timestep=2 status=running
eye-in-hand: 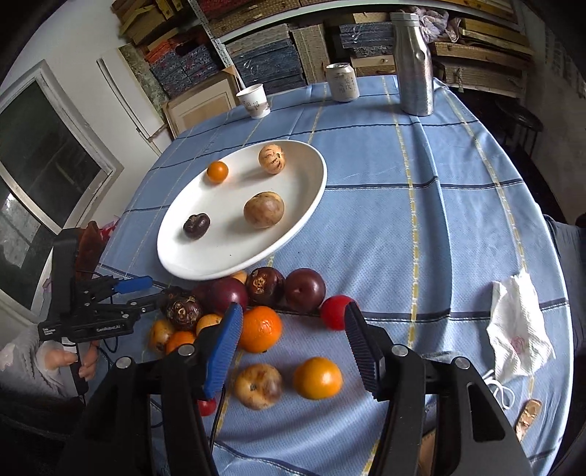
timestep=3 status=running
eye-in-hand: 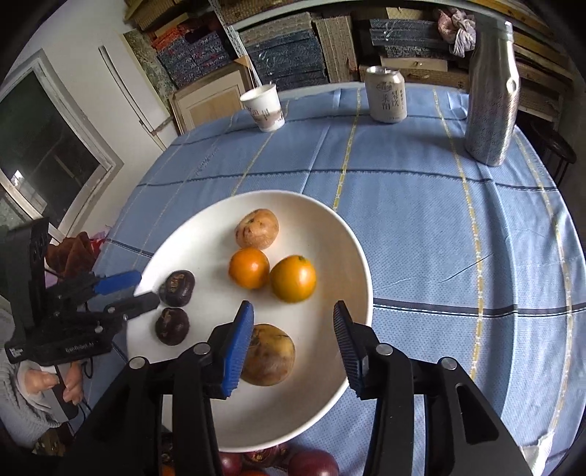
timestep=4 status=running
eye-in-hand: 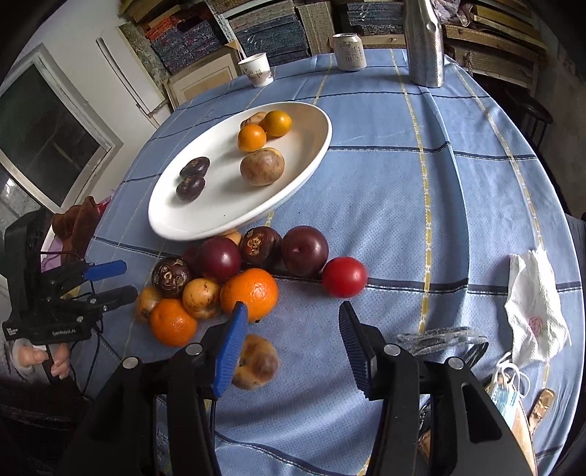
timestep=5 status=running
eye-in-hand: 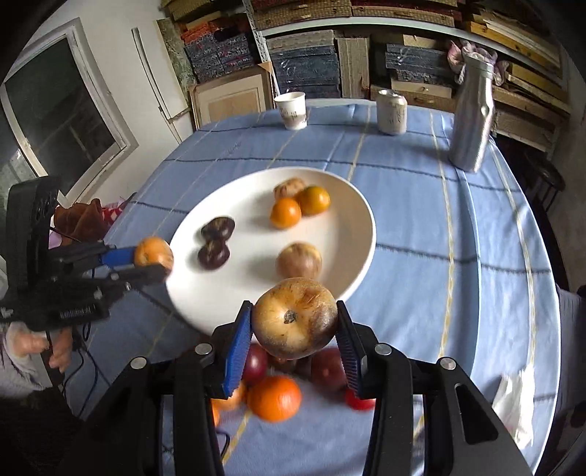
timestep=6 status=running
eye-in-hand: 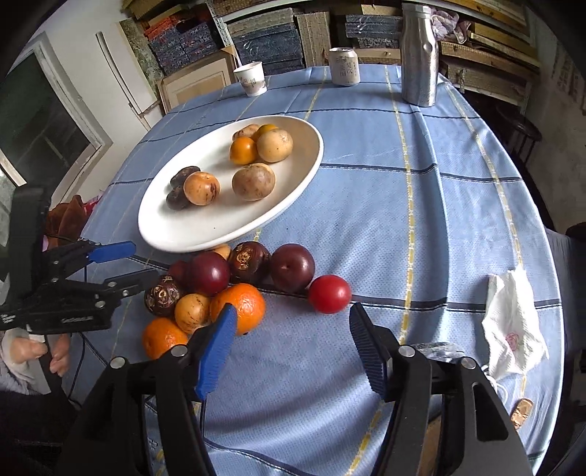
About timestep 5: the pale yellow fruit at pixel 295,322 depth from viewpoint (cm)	10.4
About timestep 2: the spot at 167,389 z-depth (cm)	5.3
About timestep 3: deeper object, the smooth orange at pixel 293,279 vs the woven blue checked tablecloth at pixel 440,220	woven blue checked tablecloth
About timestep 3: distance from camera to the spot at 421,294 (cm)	16.8
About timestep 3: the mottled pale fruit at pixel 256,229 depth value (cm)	20.8
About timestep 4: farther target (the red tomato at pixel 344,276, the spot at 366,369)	red tomato at pixel 344,276
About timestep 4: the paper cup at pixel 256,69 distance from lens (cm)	40.4
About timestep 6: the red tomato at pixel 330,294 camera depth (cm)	16.4
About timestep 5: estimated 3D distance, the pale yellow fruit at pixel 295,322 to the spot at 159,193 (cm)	49.1
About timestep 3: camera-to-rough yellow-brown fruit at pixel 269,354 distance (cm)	13.2
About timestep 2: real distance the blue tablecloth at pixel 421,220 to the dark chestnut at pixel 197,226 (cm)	27.7
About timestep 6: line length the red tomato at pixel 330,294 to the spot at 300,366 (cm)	6.5
